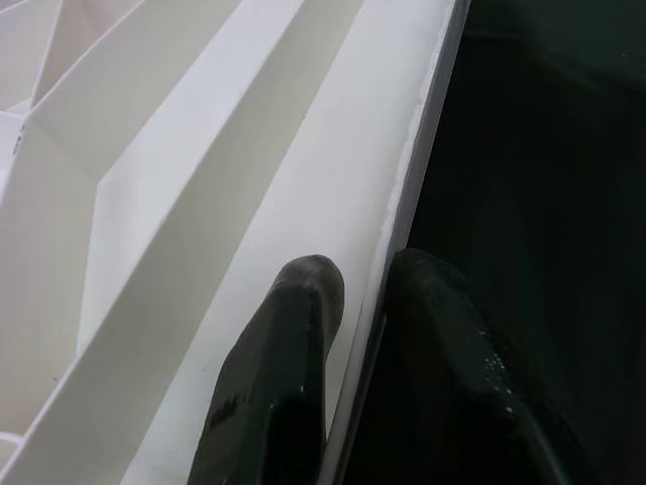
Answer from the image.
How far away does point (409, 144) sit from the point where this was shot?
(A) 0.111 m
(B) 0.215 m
A
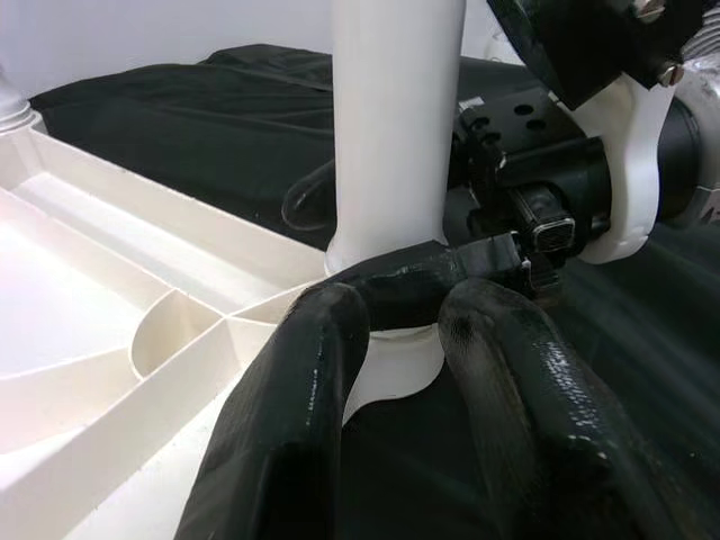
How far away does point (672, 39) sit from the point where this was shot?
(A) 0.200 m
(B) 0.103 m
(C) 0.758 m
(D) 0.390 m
B
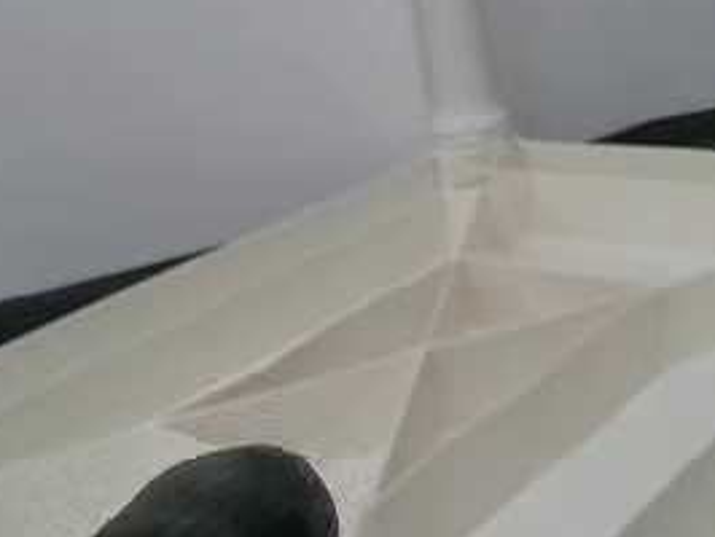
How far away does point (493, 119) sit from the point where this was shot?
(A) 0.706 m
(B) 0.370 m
A
